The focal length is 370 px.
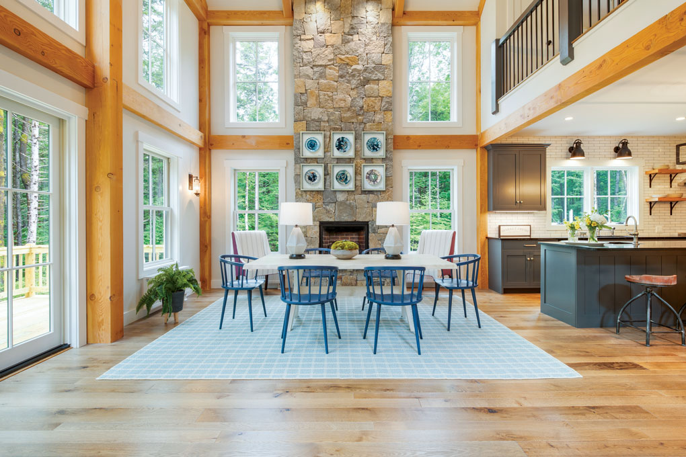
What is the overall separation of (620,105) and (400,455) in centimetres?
470

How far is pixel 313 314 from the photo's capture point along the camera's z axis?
4.41m

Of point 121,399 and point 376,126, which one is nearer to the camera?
point 121,399

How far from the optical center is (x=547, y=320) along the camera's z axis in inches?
164

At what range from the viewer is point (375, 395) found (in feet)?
7.68

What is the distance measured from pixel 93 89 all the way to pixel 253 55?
3548mm

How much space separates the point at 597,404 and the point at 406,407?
116cm

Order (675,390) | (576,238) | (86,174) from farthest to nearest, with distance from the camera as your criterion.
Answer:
(576,238) > (86,174) > (675,390)

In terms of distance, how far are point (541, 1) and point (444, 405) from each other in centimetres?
479

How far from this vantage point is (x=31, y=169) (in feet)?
9.56

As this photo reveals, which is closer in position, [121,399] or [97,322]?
[121,399]

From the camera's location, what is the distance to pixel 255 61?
20.8 feet

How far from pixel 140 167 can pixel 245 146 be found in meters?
2.16

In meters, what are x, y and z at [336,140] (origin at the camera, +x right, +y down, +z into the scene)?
(-0.10, -1.44, 6.00)

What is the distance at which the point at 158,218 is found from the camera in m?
4.95

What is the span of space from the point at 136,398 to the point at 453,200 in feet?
17.8

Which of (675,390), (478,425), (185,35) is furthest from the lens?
(185,35)

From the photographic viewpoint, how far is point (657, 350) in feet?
10.3

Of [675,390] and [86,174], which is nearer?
[675,390]

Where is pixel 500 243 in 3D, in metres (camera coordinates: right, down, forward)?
(2.46, 0.24, 5.71)

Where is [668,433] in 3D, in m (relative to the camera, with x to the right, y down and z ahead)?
(1.71, 1.07, 1.92)

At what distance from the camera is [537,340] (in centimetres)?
345

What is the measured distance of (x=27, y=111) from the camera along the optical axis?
9.25 ft
